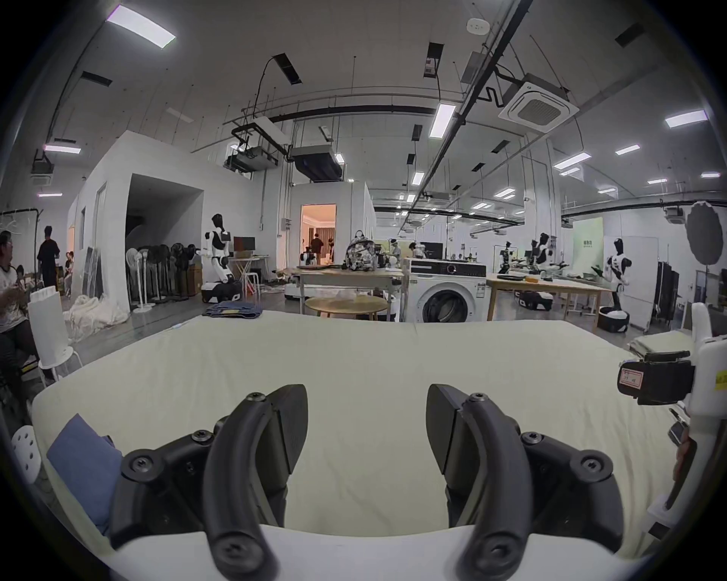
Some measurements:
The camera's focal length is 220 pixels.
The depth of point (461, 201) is 7.75 m.
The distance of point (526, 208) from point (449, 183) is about 3.91 m.
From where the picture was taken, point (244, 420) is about 0.08 m away.
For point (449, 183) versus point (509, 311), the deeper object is point (449, 183).
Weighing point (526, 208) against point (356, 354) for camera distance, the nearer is point (356, 354).
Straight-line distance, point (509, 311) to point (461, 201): 5.83 m.
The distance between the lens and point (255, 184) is 5.47 m.
